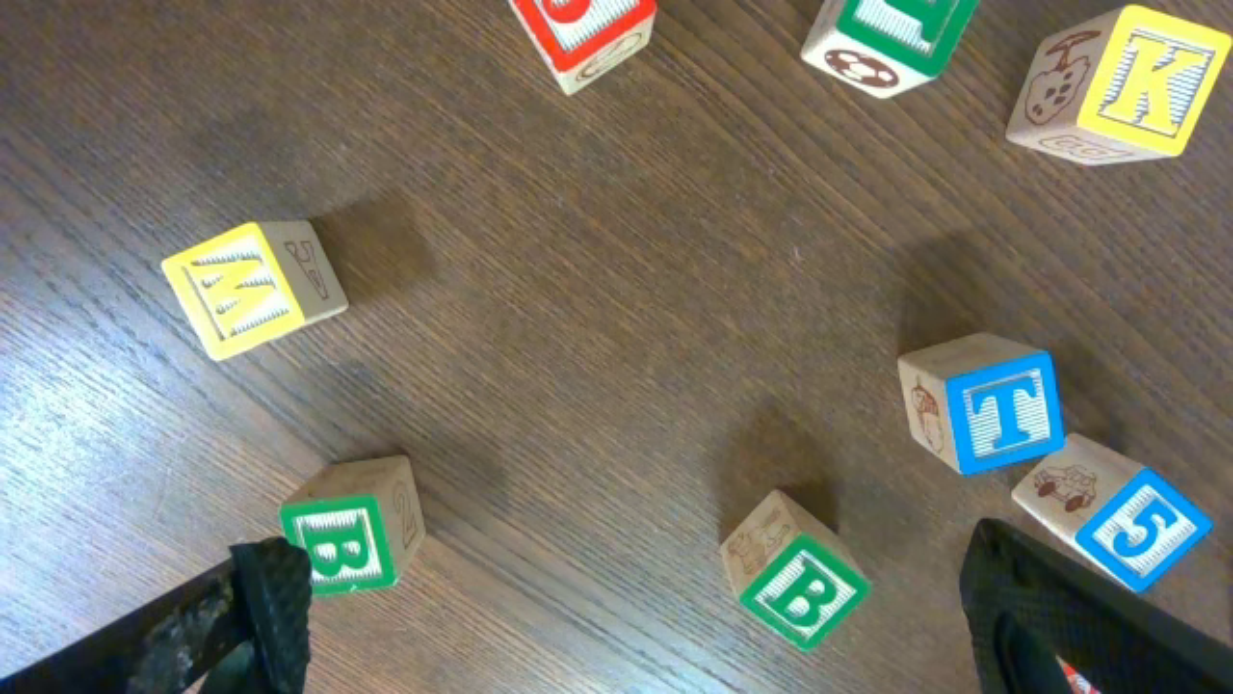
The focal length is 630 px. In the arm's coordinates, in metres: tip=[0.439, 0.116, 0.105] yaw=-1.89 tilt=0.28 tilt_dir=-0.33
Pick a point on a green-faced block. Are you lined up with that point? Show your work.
Green-faced block: pixel (798, 581)
Going straight down, the gripper lands at: (613, 390)
Offset right in the image ≈ 0.056 m
Offset up in the image ≈ -0.050 m
Image right, in the arm's axes = (cos(yaw), sin(yaw)) = (cos(-1.89), sin(-1.89)) = (-0.314, -0.949)
Image up, in the arm's axes = (-sin(yaw), cos(yaw)) = (0.949, -0.314)
Move = offset right × image right + offset up × image up = 0.056 × (-0.314, -0.949) + (-0.050) × (0.949, -0.314) = (-0.065, -0.037) m
Goal = tip + move = (0.439, 0.116) + (-0.065, -0.037) = (0.374, 0.079) m
Distance to move = √((-0.065)² + (-0.037)²) = 0.075 m
Lined up (within 0.02 m)? 0.075 ≥ 0.02, so no
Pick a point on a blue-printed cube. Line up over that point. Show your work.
Blue-printed cube: pixel (977, 382)
Going straight down, the gripper lands at: (613, 390)
Offset right in the image ≈ 0.102 m
Offset up in the image ≈ 0.011 m
Image right, in the arm's axes = (cos(yaw), sin(yaw)) = (cos(-1.89), sin(-1.89)) = (-0.314, -0.949)
Image up, in the arm's axes = (-sin(yaw), cos(yaw)) = (0.949, -0.314)
Move = offset right × image right + offset up × image up = 0.102 × (-0.314, -0.949) + 0.011 × (0.949, -0.314) = (-0.022, -0.100) m
Goal = tip + move = (0.439, 0.116) + (-0.022, -0.100) = (0.417, 0.016) m
Distance to move = √((-0.022)² + (-0.100)²) = 0.102 m
Lined up before the move (within 0.02 m)? 0.102 ≥ 0.02, so no
